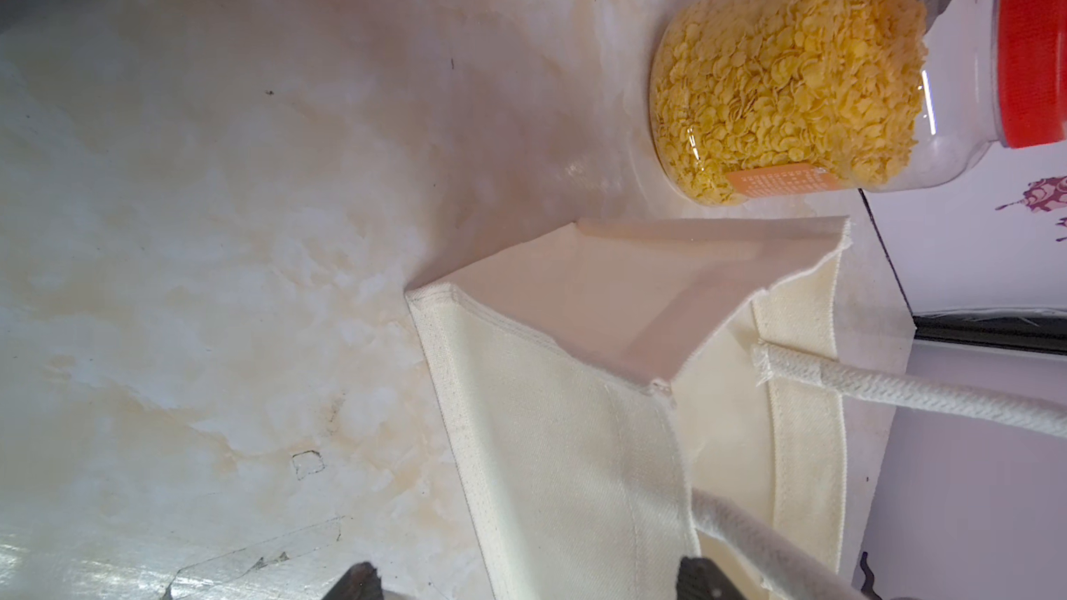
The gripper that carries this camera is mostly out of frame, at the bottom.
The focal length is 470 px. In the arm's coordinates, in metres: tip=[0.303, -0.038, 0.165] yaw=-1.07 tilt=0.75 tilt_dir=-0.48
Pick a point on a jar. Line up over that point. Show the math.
Jar: at (909, 48)
Where the gripper would land: (320, 426)
Gap right in the image: about 0.238 m
Gap up in the image: about 0.165 m
Image right, in the arm's axes = (cos(yaw), sin(yaw)) = (cos(-1.07), sin(-1.07)) = (0.480, -0.877)
Image up, in the arm's axes = (-sin(yaw), cos(yaw)) = (0.877, 0.480)
Move = gap right * image right + gap up * image up = 0.238 * (0.480, -0.877) + 0.165 * (0.877, 0.480) = (0.259, -0.130) m
Target = tip + move = (0.303, -0.038) + (0.259, -0.130) = (0.562, -0.168) m
Length of the move = sqrt(0.259^2 + (-0.130)^2) = 0.290 m
Already lined up (within 0.02 m)? 0.290 >= 0.02, so no
